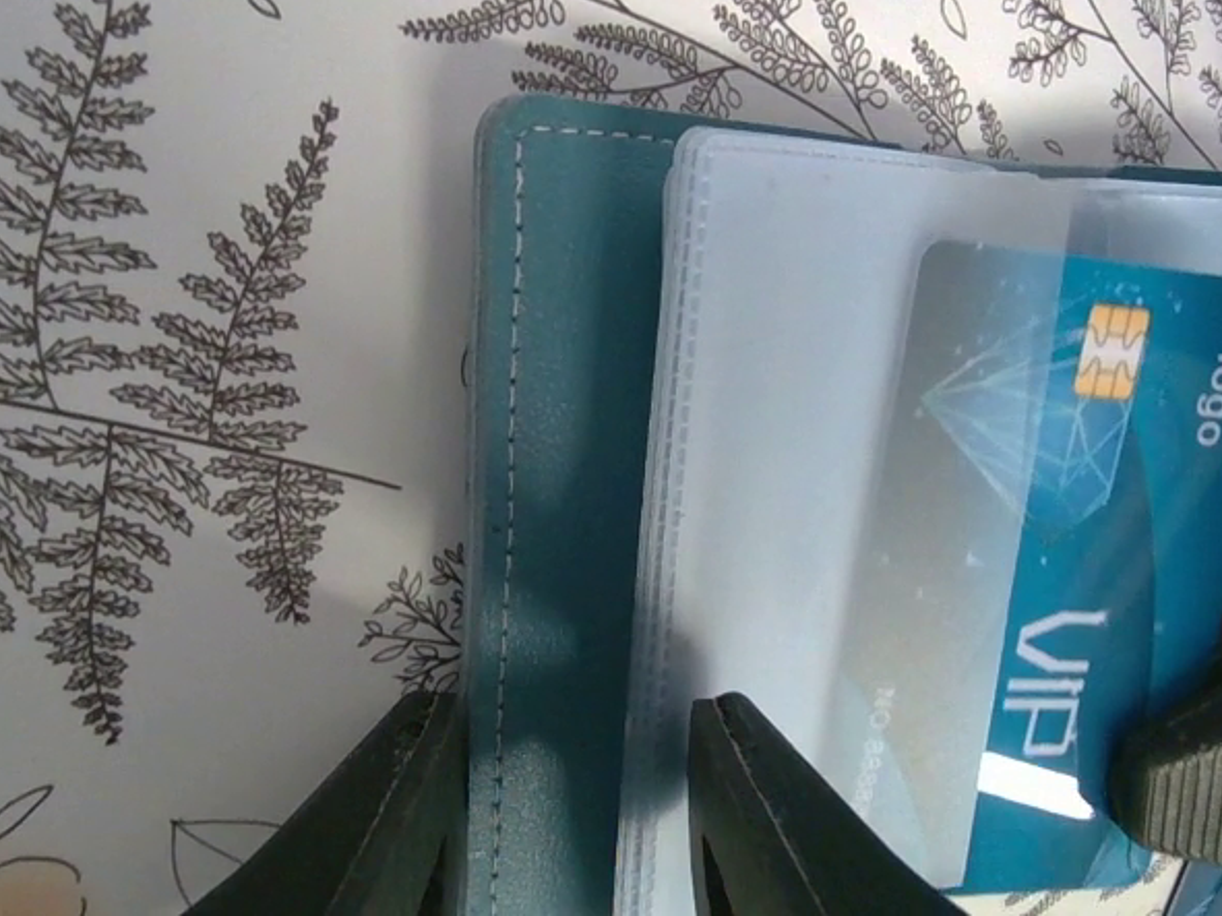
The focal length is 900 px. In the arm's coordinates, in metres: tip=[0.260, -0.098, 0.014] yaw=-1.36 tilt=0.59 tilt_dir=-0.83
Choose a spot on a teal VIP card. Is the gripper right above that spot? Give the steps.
Teal VIP card: pixel (1109, 544)
Going straight down, the gripper lands at: (574, 736)
Gap right in the picture ~ 0.068 m
Gap up in the picture ~ 0.015 m
Picture right, in the arm's axes = (cos(yaw), sin(yaw)) = (cos(-1.36), sin(-1.36)) = (0.209, -0.978)
Picture up, in the arm's axes = (-sin(yaw), cos(yaw)) = (0.978, 0.209)
Move = gap right * picture right + gap up * picture up = 0.068 * (0.209, -0.978) + 0.015 * (0.978, 0.209) = (0.029, -0.063) m
Goal = tip + move = (0.260, -0.098) + (0.029, -0.063) = (0.289, -0.161) m
Length of the move = sqrt(0.029**2 + (-0.063)**2) = 0.069 m
Lined up (within 0.02 m)? 0.069 >= 0.02, so no
